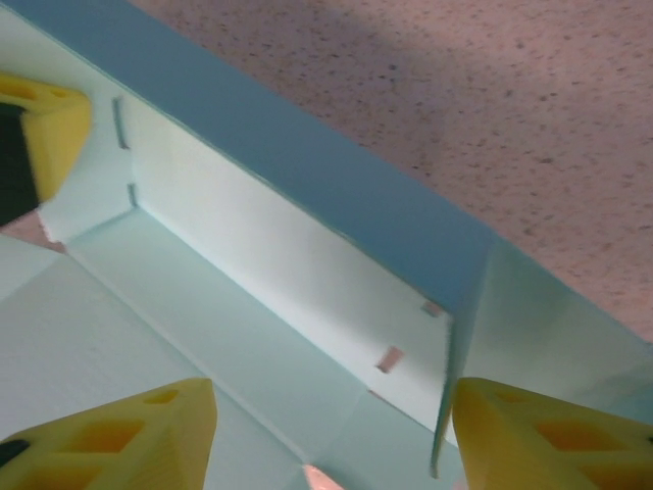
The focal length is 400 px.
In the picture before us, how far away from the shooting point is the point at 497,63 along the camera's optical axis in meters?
0.24

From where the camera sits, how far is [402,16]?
0.25m

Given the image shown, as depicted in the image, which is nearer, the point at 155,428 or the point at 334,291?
the point at 155,428

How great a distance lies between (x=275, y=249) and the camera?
6.17 inches

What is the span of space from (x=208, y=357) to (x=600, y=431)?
139mm

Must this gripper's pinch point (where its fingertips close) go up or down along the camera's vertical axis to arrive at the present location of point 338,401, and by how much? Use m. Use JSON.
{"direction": "down", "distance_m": 0.029}

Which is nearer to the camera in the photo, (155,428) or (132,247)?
(155,428)

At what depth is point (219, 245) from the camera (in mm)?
176

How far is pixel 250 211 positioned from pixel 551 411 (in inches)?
4.57

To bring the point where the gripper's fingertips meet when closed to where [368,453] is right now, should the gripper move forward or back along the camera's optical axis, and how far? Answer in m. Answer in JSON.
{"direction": "forward", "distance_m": 0.065}

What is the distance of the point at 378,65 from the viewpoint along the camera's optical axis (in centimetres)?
25.1

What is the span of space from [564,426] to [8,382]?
0.593 ft

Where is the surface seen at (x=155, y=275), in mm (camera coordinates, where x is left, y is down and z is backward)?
(78, 12, -180)

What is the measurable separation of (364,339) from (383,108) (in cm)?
15.4

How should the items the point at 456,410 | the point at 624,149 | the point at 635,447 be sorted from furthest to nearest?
the point at 624,149 > the point at 456,410 > the point at 635,447

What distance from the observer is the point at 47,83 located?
0.13 meters

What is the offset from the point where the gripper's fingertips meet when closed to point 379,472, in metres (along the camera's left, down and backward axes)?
(-0.019, 0.052, -0.062)

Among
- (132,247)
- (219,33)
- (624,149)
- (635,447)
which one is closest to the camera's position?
(635,447)

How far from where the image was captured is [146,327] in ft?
0.55

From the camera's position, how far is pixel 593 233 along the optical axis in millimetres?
227

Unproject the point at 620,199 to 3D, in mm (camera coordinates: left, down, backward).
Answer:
(-168, -28, -227)

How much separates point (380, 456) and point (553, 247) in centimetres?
15.4

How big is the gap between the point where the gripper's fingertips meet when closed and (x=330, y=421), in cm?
7.7

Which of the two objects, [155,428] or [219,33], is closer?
[155,428]

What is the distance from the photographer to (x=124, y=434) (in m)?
0.07

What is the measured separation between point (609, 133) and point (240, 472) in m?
0.26

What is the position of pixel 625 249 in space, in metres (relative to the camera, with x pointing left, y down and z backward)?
(-0.169, 0.000, -0.224)
